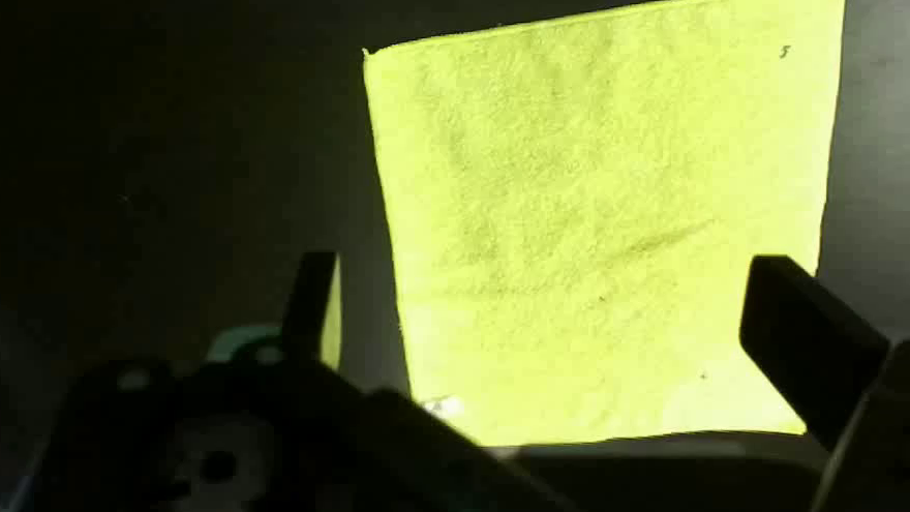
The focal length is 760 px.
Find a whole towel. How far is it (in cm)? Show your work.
Location: (599, 190)
Edges: (394, 264), (825, 202)
Size in pixels = sqrt((825 - 394)^2 + (264 - 202)^2) = 435 px
Physical size: about 31.9 cm
Distance from the camera = focal length * physical size / size in pixels = 760 * 31.9 / 435 = 55.7 cm
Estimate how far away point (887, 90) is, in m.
0.502
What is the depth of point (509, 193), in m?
0.568
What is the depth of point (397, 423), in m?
0.092
